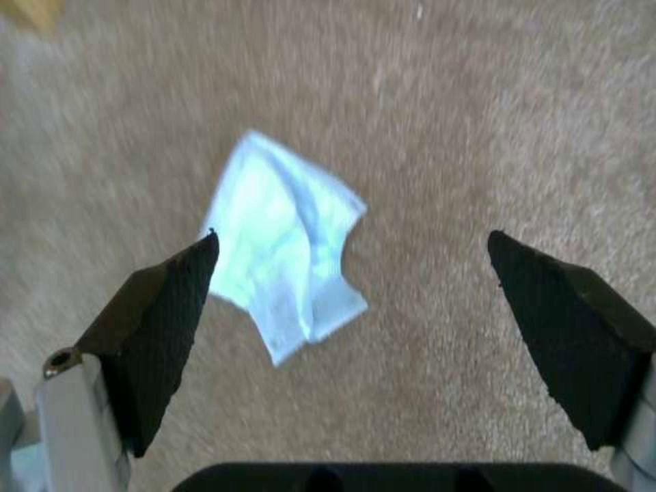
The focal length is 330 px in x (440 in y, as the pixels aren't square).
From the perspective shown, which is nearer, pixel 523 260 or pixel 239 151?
pixel 523 260

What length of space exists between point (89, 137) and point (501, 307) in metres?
0.294

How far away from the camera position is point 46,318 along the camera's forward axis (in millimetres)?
210

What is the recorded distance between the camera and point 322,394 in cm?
20.5

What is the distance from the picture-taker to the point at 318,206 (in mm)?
211

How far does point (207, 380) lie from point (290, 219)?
3.63 inches

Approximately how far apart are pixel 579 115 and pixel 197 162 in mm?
273

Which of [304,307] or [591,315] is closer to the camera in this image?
[591,315]

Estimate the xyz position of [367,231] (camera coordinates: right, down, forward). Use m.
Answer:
(0.026, -0.007, 0.221)

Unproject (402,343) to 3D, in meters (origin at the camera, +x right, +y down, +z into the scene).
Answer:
(0.047, 0.047, 0.211)

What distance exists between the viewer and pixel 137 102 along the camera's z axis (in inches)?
9.19

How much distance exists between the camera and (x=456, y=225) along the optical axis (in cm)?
22.3

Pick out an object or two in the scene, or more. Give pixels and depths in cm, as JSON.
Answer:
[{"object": "scrap", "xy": [287, 240], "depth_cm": 20.5}]

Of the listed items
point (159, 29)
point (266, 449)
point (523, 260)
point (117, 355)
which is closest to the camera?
point (117, 355)

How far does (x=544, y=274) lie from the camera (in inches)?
3.73

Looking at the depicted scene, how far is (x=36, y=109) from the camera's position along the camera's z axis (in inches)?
9.11

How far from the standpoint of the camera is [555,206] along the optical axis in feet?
0.741

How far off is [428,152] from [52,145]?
26.2cm
